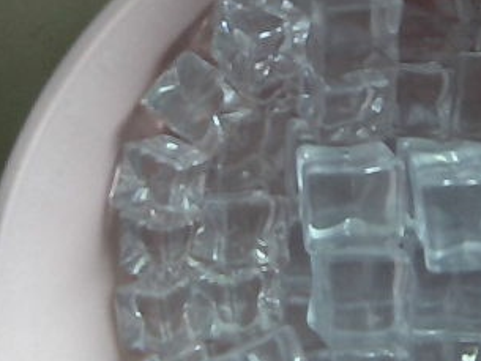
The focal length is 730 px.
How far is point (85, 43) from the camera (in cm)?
13.9
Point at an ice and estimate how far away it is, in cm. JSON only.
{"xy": [420, 210], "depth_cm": 17.7}
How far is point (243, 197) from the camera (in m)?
0.192
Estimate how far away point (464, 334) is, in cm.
18.3
